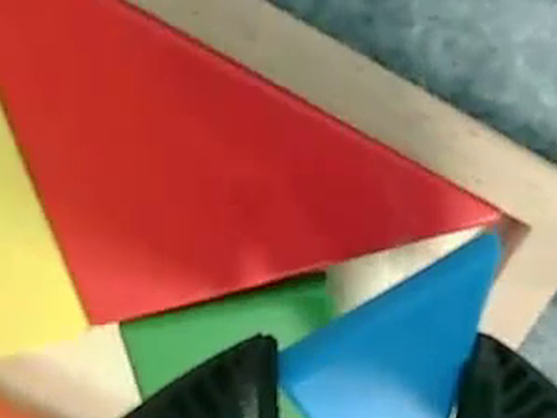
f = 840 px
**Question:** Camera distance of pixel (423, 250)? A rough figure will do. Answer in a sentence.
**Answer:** The camera sees pixel (423, 250) at a depth of 5 inches.

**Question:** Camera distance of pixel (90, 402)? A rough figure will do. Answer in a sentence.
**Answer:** The camera sees pixel (90, 402) at a depth of 6 inches.

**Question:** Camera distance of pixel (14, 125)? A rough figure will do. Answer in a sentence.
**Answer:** The camera sees pixel (14, 125) at a depth of 5 inches.

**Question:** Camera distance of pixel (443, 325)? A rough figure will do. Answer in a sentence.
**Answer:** The camera sees pixel (443, 325) at a depth of 4 inches.

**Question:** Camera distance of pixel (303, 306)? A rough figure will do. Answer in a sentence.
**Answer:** The camera sees pixel (303, 306) at a depth of 5 inches.

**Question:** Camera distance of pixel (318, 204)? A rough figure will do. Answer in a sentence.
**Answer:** The camera sees pixel (318, 204) at a depth of 5 inches.

